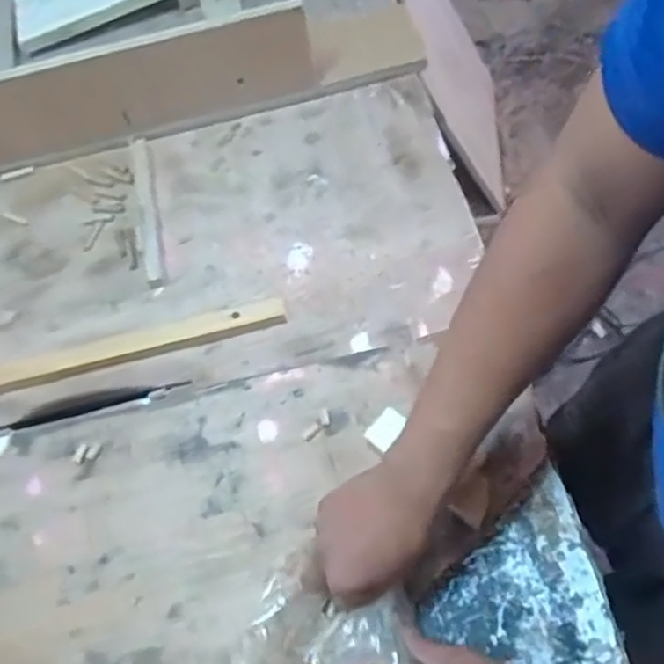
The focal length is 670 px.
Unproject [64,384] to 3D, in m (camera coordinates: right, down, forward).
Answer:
(-0.274, 0.055, 0.699)

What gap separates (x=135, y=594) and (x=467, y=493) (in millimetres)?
306

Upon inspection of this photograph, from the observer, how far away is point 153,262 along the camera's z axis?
0.764 meters

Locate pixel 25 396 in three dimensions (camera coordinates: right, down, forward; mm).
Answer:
(-311, 66, 695)

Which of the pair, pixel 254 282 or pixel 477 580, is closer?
pixel 477 580

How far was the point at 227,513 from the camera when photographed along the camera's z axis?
0.623 metres

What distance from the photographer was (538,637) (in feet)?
1.771

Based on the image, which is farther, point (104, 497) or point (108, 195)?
point (108, 195)

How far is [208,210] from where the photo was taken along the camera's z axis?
801mm

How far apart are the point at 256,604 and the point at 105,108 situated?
1.940 feet

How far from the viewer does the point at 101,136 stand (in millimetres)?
848

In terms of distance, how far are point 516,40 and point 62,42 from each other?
1.356 metres

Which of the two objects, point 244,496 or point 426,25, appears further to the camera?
point 426,25

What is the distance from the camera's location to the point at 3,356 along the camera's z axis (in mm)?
734

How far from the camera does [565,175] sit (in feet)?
1.237

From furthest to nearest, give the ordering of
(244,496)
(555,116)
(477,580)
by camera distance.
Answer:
(555,116) → (244,496) → (477,580)

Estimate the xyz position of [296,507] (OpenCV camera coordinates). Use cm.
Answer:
(-3.3, 16.3, 62.1)

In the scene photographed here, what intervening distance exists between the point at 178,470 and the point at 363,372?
0.203 meters

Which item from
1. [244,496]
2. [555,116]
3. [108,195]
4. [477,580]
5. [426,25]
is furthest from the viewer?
[555,116]

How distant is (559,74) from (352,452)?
155.6 centimetres

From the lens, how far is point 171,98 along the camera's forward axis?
0.812 metres

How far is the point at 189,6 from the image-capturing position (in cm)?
94.6

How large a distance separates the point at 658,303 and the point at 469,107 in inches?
41.43
